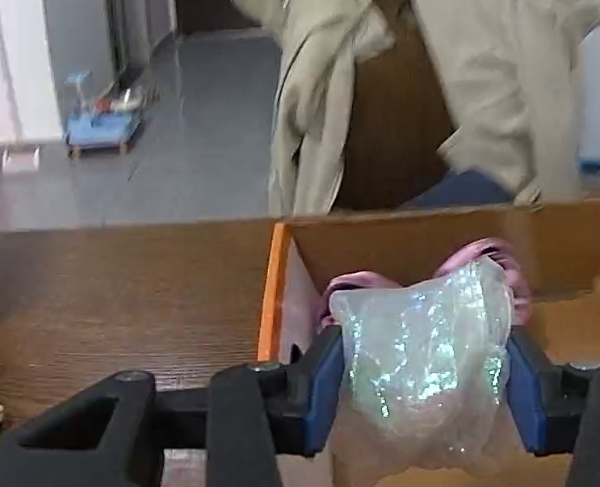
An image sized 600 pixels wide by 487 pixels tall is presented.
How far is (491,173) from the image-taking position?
915 millimetres

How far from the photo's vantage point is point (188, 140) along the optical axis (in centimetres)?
262.7

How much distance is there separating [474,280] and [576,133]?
887 millimetres

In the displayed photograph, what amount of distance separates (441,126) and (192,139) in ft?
6.053

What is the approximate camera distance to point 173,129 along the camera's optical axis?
276.1cm

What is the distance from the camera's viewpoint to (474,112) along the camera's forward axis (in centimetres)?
90.0

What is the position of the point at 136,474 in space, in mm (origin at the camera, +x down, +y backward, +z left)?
(34, -82, 25)

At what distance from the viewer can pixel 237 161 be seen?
2404mm

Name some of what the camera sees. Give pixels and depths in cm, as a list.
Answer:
- coat-draped chair (430, 81): 91.7 cm
- open cardboard box (273, 291): 29.0 cm
- crumpled iridescent plastic bag (426, 340): 13.2 cm

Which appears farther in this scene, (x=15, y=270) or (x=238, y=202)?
(x=238, y=202)

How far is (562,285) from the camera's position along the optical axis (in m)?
0.365

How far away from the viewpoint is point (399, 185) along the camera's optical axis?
38.65 inches

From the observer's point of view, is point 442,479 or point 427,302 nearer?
point 427,302

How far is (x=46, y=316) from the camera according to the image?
39.8 cm

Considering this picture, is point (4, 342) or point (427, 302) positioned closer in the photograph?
point (427, 302)

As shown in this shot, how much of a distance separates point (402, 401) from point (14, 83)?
2.700m

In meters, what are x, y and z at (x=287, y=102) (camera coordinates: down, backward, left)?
(-0.213, -0.908, 0.023)

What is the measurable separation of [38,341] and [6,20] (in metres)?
2.373
